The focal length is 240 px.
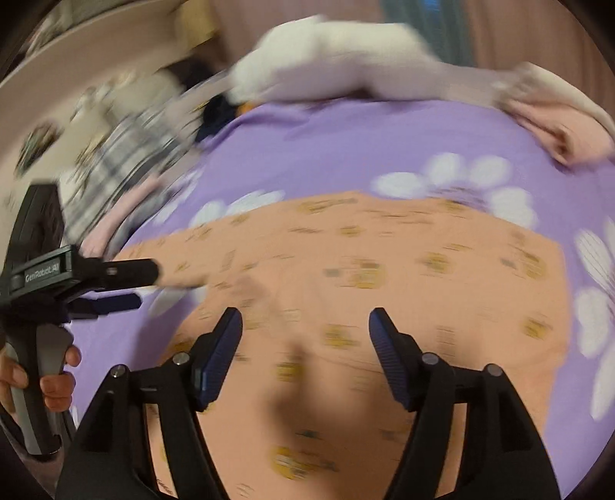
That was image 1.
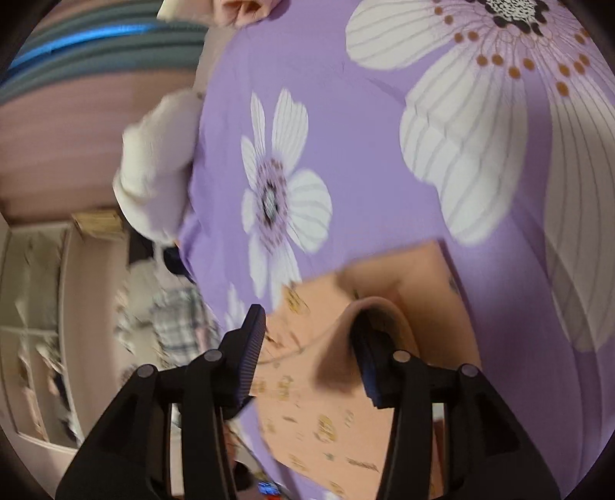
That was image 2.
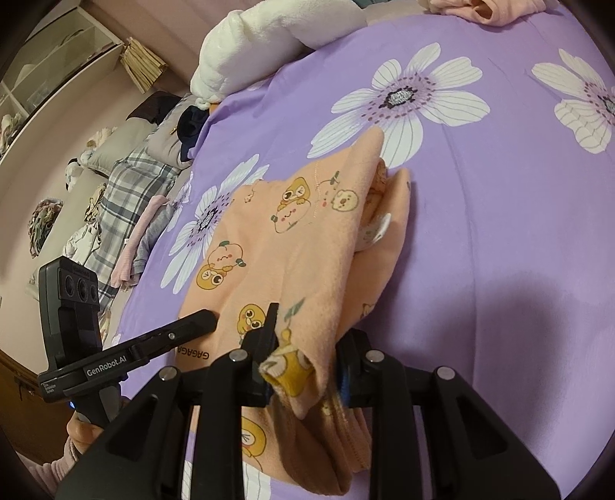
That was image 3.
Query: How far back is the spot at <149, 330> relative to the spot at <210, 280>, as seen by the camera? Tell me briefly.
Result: 11.4 centimeters behind.
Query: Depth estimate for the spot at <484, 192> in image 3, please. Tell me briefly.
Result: Roughly 11.8 centimeters from the viewpoint.
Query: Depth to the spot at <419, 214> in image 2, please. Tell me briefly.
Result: Estimated at 10.8 centimeters.
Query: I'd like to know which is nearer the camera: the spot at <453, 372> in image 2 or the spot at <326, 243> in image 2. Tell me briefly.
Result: Looks like the spot at <453, 372> in image 2.
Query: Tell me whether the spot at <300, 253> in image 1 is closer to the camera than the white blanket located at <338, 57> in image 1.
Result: Yes
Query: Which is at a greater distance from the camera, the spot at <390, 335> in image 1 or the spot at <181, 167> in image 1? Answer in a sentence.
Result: The spot at <181, 167> in image 1 is further away.
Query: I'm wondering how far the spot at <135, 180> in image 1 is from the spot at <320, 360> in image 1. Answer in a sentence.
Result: It's about 82.3 centimeters.
